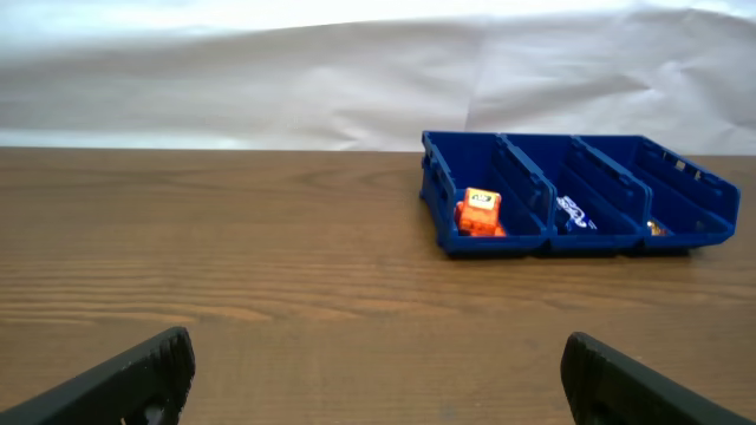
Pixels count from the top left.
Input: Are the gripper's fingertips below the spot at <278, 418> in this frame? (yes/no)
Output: no
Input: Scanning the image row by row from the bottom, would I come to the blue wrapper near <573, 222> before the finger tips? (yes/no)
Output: no
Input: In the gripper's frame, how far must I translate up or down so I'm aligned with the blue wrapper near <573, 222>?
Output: down 0.114m
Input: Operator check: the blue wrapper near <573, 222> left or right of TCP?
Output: right
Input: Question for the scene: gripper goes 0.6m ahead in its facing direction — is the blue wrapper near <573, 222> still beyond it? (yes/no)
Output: no
